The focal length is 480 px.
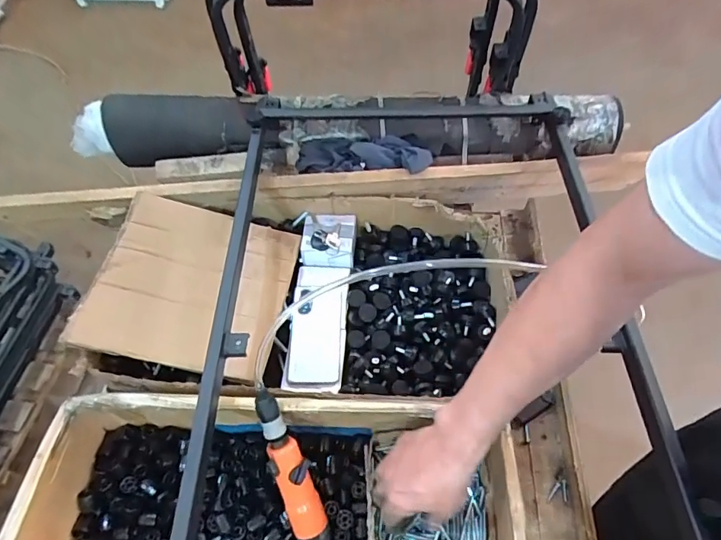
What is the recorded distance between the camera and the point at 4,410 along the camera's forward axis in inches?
50.17

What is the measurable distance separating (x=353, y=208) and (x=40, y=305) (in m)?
1.126

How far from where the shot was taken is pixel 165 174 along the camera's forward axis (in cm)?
86.3

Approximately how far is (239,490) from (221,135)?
0.563 meters

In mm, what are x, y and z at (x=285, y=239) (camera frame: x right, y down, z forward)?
(-118, -48, 759)

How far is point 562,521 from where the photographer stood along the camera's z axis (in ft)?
2.177

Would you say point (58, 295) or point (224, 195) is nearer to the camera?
point (224, 195)

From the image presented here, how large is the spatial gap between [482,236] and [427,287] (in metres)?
0.124

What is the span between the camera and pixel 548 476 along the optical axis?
701 millimetres

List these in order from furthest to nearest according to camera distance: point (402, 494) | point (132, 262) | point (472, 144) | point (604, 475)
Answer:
1. point (604, 475)
2. point (472, 144)
3. point (132, 262)
4. point (402, 494)

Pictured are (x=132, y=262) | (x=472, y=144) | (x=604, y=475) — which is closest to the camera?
(x=132, y=262)

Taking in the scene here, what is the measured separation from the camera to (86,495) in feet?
1.895

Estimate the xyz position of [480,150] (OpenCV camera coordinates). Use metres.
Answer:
(0.204, -0.202, 0.805)

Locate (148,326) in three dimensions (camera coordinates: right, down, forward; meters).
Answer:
(-0.290, 0.077, 0.657)

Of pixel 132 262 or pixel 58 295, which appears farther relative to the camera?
pixel 58 295

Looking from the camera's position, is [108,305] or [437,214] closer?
[108,305]

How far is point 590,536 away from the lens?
2.074ft

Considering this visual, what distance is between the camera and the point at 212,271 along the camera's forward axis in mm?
721

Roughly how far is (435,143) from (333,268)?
0.278 metres

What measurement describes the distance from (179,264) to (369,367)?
32.3cm

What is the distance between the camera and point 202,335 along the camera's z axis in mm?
655

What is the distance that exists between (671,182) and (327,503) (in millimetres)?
506

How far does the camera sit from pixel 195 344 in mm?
645
